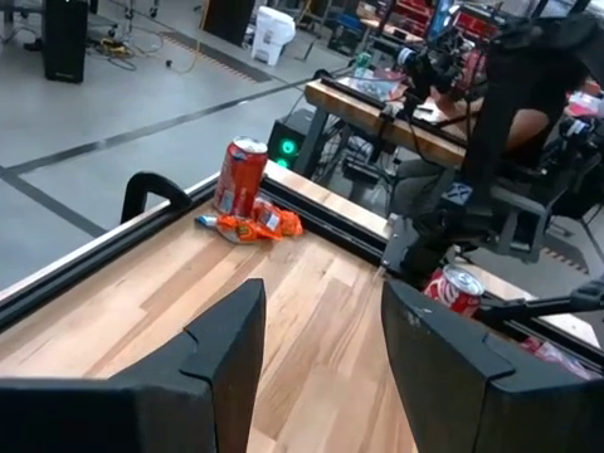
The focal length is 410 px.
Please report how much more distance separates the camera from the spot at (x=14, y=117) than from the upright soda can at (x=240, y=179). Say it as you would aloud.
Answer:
one hundred sixty-seven centimetres
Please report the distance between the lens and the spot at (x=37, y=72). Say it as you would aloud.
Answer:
two hundred eighty-seven centimetres
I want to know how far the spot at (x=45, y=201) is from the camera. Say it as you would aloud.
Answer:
one hundred eighty-two centimetres
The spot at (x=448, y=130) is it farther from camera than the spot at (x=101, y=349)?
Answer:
yep
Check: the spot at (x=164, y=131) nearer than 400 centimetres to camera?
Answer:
yep
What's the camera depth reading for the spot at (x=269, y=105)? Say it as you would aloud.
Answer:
four hundred six centimetres
